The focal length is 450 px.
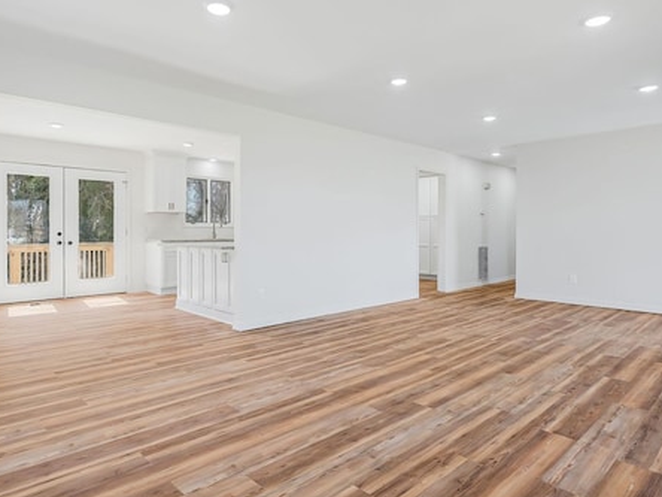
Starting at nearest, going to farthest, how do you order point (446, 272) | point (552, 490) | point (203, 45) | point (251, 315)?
point (552, 490)
point (203, 45)
point (251, 315)
point (446, 272)

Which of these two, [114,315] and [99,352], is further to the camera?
[114,315]

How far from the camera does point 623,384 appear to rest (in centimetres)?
353

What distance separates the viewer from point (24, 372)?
364 centimetres

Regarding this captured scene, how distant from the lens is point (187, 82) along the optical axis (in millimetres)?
4288

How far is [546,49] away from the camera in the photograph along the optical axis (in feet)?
11.6

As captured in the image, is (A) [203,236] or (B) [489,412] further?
(A) [203,236]

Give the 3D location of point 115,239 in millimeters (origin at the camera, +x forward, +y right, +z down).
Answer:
(7977, -3868, -166)

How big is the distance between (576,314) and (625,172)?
215cm

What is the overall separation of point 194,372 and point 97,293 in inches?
199

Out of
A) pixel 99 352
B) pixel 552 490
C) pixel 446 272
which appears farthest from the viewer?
pixel 446 272

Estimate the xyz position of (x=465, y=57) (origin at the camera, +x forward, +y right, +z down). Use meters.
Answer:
(3.70, 1.10, -1.56)

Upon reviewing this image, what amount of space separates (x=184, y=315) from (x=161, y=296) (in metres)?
1.97

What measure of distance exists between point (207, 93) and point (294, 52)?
4.71 feet

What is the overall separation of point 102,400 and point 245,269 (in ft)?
7.55

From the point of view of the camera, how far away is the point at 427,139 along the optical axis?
714 centimetres

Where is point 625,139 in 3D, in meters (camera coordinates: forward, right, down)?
(6.51, 4.15, -1.54)

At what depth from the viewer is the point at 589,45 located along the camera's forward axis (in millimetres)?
3455

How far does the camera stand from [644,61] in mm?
3827

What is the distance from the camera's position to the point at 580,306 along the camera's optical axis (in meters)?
6.84

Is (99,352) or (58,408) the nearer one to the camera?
(58,408)

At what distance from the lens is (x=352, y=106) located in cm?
520

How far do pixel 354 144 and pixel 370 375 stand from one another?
3.82 meters
